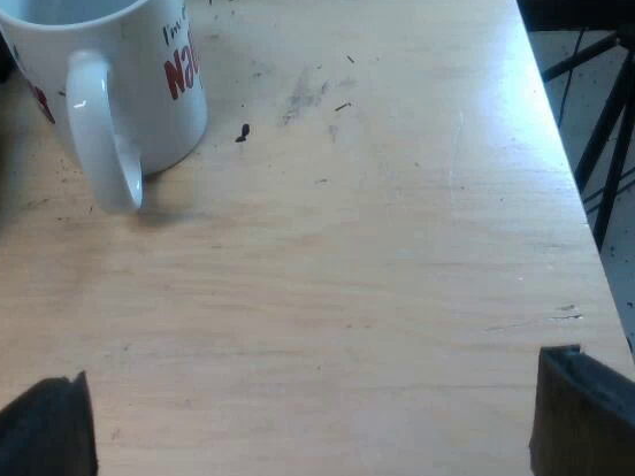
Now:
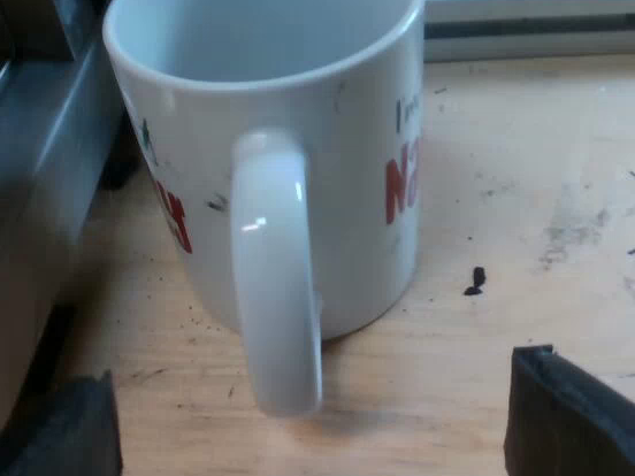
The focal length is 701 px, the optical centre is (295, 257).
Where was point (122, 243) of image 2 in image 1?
[11, 121]
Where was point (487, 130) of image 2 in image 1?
[261, 29]
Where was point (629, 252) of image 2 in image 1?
[336, 109]
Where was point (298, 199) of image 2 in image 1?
[103, 89]
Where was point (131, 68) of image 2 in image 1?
[4, 18]
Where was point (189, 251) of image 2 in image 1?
[53, 122]
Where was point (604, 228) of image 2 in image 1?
[324, 94]
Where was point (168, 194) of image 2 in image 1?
[35, 88]
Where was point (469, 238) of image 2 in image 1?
[242, 105]
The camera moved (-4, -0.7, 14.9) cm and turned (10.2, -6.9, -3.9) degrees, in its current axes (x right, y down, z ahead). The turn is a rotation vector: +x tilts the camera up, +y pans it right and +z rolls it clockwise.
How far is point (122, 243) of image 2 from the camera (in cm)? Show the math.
Match in image 1: (11, 121)
Lens distortion: small
Without the rotation = (11, 121) rotated by (-10.2, 6.9, 3.9) degrees = (115, 235)
Disparity in y = 235 − 243 = -8 px, too small to triangulate
Depth ≈ 26.2 cm
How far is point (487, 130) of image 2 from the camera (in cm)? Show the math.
Match in image 1: (261, 29)
Lens distortion: small
Without the rotation = (261, 29) rotated by (-10.2, 6.9, 3.9) degrees = (356, 162)
Disparity in x = 356 − 487 = -131 px
Pixels from centre = 356 − 295 = 61 px
Depth = (focal length × move right − pixels from centre × move ahead) ÷ disparity = (701 × (-4) − 61 × 14.9) ÷ (-131) = (-2804 − 908.9) ÷ (-131) = -3712.9 ÷ (-131) = 28.3 cm
